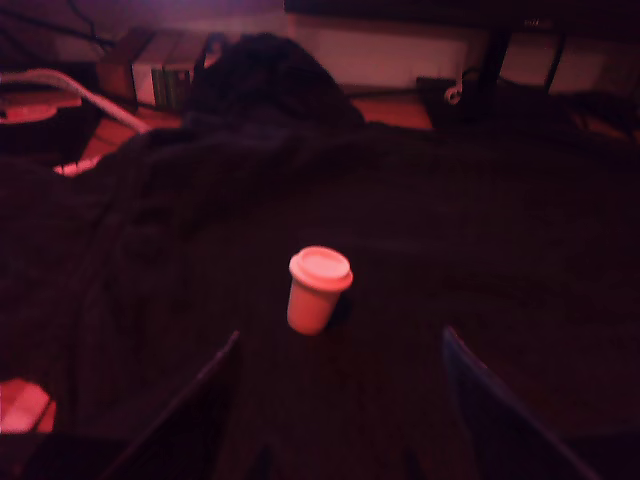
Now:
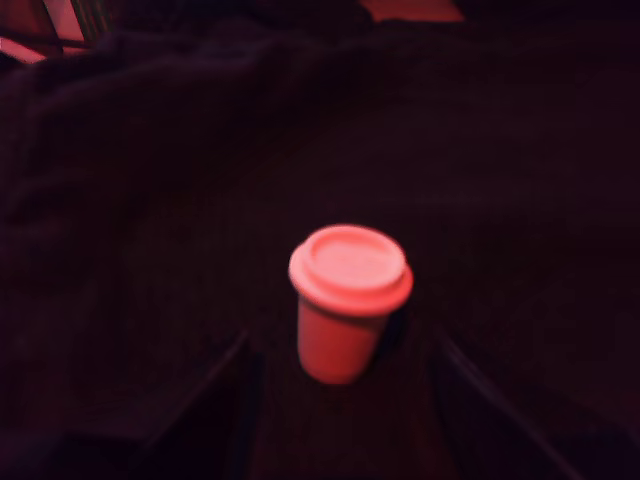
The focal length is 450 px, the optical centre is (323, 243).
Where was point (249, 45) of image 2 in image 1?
[277, 132]
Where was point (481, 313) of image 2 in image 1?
[394, 309]
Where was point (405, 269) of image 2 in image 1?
[349, 272]
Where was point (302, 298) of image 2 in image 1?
[294, 279]
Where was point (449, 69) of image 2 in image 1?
[408, 161]
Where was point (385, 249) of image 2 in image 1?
[340, 261]
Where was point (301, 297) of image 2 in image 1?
[293, 279]
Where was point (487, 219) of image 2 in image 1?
[411, 259]
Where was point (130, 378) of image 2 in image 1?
[195, 315]
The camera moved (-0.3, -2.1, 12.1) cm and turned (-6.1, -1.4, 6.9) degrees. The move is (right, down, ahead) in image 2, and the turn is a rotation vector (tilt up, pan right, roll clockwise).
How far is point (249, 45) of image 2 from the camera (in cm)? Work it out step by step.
In image 1: (277, 132)
Lens distortion: small
With the camera's turn undone = (277, 132) rotated by (6.1, 1.4, -6.9) degrees = (270, 86)
Shift in y = 86 − 45 = 41 px
Pixels from centre = 86 − 243 = -157 px
Depth = (focal length × move down − pixels from centre × move ahead) ÷ shift = (450 × (-2.1) − (-157) × 12.1) ÷ 41 = (-945 − (-1899.7)) ÷ 41 = 954.7 ÷ 41 = 23.3 cm
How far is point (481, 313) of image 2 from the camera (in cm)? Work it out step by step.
In image 1: (394, 309)
Lens distortion: small
With the camera's turn undone = (394, 309) rotated by (6.1, 1.4, -6.9) degrees = (409, 251)
Shift in x = 409 − 481 = -72 px
Pixels from centre = 409 − 323 = 86 px
Depth = (focal length × move right − pixels from centre × move ahead) ÷ shift = (450 × (-0.3) − 86 × 12.1) ÷ (-72) = (-135 − 1040.6) ÷ (-72) = -1175.6 ÷ (-72) = 16.3 cm
